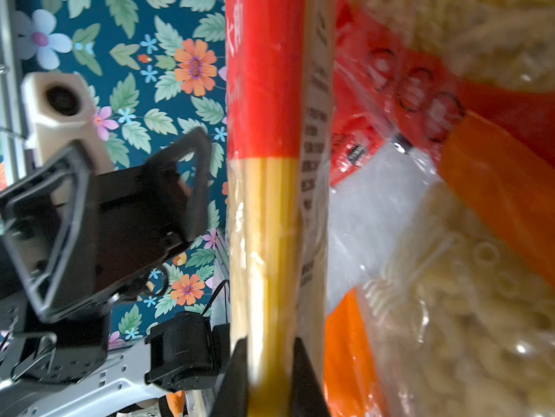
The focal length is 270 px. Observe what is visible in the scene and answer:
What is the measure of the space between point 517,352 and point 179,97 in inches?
24.46

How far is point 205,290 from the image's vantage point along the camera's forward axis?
746 mm

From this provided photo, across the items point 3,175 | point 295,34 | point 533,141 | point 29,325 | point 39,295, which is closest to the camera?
point 295,34

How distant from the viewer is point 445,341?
127 millimetres

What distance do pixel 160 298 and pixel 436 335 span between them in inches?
27.72

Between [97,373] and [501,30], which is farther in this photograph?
[97,373]

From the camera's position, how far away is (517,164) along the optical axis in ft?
0.34

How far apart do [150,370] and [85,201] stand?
31.0 cm

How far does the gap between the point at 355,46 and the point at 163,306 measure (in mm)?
729

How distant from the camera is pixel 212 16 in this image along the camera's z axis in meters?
0.55

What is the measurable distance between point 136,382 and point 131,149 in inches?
16.63

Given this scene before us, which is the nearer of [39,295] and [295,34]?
[295,34]

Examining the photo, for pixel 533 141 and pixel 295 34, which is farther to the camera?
pixel 533 141

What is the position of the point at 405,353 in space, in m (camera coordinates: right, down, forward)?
(0.068, 0.072, 0.149)

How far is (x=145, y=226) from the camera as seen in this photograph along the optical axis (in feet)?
0.59

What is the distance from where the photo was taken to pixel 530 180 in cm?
10.1

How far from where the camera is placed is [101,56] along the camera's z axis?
0.49 metres

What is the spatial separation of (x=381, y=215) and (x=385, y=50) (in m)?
0.11

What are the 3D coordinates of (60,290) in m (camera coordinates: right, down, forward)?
(-0.102, 0.036, 0.124)

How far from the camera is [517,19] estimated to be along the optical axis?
4.07 inches

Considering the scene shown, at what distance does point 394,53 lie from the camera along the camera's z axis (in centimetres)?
14.9

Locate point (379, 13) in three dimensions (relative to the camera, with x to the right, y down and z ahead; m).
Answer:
(0.058, -0.104, 0.151)

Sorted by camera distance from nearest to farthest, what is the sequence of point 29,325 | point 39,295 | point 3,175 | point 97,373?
point 39,295, point 29,325, point 97,373, point 3,175
